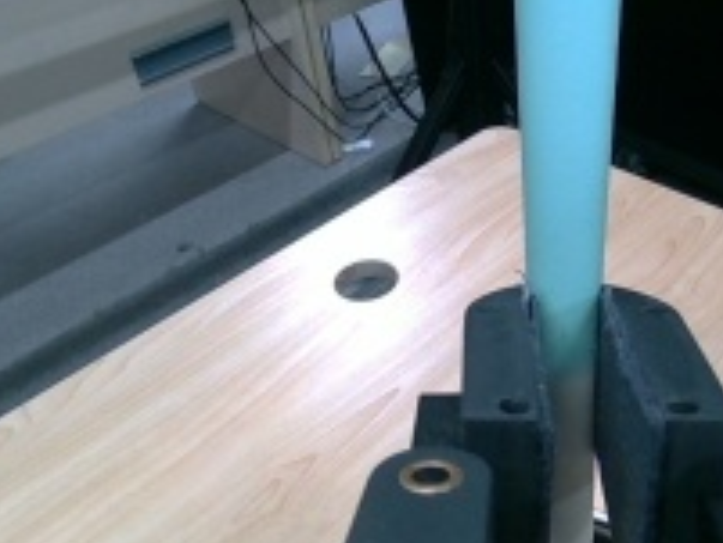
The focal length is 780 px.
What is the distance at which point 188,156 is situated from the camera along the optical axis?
2.061m

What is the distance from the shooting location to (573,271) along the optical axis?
3.68 inches

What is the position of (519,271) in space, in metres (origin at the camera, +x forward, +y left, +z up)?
(0.589, -0.122, 0.000)

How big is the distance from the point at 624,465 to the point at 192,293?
62.25 inches

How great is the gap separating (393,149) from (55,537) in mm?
1569

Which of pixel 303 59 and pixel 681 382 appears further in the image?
pixel 303 59

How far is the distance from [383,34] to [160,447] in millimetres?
1847

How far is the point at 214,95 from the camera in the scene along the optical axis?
7.197 ft

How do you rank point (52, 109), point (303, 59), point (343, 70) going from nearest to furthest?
1. point (52, 109)
2. point (303, 59)
3. point (343, 70)

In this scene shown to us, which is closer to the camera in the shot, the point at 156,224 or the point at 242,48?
the point at 242,48

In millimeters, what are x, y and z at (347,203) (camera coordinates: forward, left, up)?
(1796, 24, 152)

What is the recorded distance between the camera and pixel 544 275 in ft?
0.311

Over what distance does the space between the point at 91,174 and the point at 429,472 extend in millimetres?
2096

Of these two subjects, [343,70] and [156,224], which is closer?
[156,224]

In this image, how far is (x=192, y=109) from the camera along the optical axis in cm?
226.5

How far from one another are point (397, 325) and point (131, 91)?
1.155 metres

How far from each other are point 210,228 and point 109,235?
22.4cm

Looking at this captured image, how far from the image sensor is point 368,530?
6.4 centimetres

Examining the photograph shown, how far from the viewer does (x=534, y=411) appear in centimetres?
7.4

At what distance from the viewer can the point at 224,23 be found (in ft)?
5.316

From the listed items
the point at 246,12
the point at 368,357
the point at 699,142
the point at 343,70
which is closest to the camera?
the point at 368,357

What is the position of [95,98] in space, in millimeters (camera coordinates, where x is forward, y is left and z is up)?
(1529, 473, 312)

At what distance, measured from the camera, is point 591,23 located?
77 mm
